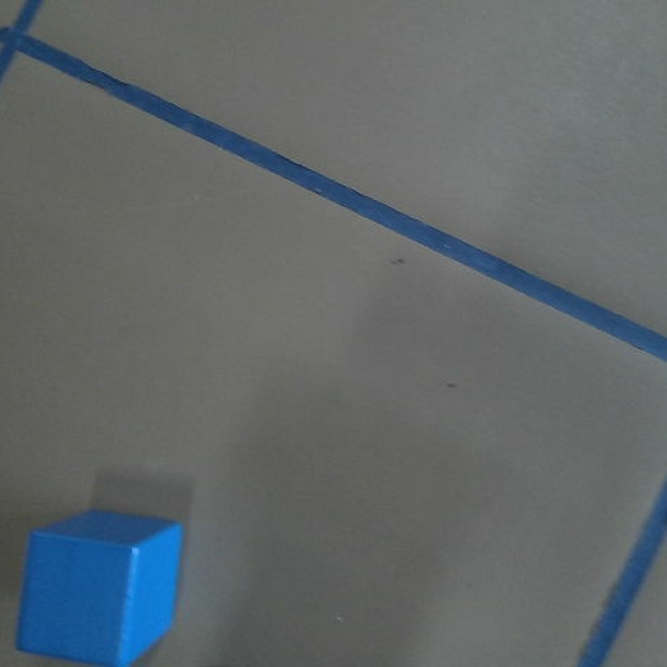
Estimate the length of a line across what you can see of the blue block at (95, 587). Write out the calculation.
True span ≈ 6.8 cm
Opposite edges: (24, 578), (174, 597)
Span in the image = √((174 - 24)² + (597 - 578)²) = 151 px
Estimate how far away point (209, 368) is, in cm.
32.1
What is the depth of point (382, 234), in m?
0.317
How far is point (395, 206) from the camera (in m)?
0.318
